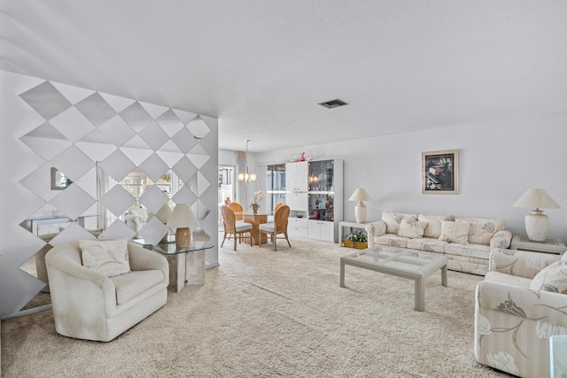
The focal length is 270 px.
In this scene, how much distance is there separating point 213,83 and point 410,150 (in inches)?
163

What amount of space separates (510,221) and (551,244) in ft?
2.67

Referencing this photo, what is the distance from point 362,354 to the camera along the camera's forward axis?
2094 mm

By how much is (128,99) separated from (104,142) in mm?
657

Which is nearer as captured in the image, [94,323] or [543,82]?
[94,323]

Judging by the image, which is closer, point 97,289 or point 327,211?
point 97,289

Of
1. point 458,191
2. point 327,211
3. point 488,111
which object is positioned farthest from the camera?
point 327,211

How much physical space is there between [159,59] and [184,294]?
8.42 ft

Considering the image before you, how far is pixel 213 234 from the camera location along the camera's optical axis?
14.1 feet

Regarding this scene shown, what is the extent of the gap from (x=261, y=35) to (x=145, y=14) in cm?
78

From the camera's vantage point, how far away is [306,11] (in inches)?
68.2

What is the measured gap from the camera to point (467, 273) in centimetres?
403

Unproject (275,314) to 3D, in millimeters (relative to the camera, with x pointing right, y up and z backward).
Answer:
(-76, -1271, -2744)

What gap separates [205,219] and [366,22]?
133 inches

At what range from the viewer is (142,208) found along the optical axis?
363 cm

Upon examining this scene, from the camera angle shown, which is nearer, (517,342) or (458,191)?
(517,342)

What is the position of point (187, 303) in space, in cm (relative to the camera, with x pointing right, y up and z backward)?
(-107, -127, -301)

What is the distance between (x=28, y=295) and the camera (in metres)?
2.81

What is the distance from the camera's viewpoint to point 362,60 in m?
2.41

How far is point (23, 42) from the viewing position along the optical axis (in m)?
2.12

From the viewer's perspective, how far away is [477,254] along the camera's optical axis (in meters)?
3.94

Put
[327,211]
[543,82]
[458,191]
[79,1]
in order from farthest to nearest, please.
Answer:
[327,211], [458,191], [543,82], [79,1]

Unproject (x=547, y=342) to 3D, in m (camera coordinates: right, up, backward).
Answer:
(1.70, -0.98, -1.74)
